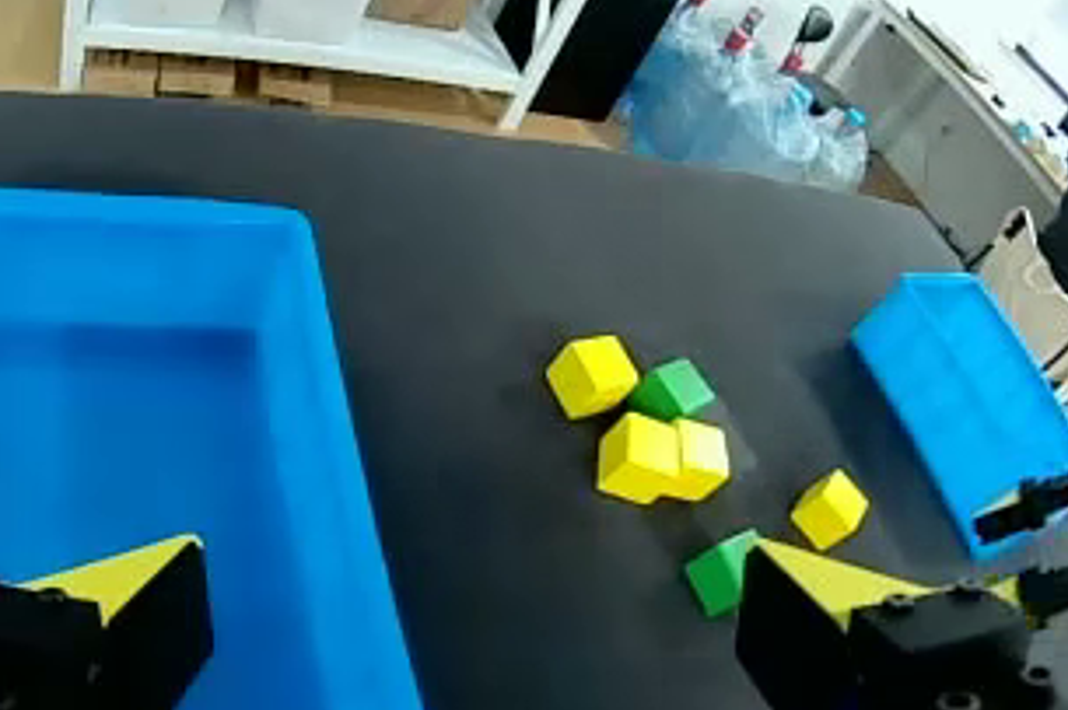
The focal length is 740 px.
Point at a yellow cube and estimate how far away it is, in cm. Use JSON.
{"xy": [590, 372], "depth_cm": 36.4}
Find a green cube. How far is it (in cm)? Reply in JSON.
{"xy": [674, 389], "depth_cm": 37.7}
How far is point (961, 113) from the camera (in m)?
2.567
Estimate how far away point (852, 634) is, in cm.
7.6
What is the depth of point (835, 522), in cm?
37.0
